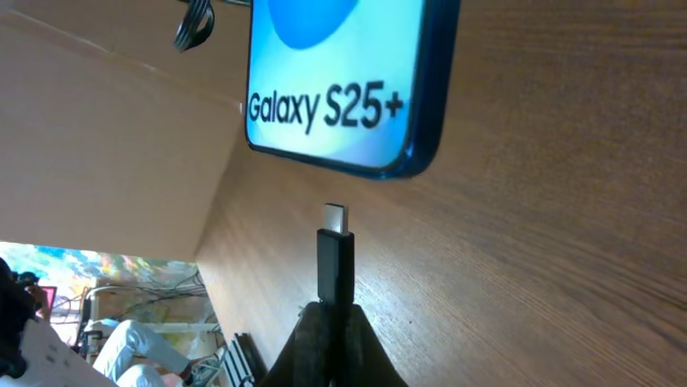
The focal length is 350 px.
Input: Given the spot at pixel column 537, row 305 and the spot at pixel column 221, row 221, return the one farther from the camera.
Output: the spot at pixel column 221, row 221
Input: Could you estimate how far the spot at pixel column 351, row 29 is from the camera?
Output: 2.8 inches
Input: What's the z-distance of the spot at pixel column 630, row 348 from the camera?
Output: 8.2 inches
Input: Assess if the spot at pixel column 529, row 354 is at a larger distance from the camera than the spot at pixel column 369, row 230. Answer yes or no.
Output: no
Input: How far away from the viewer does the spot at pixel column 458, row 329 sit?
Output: 11.5 inches
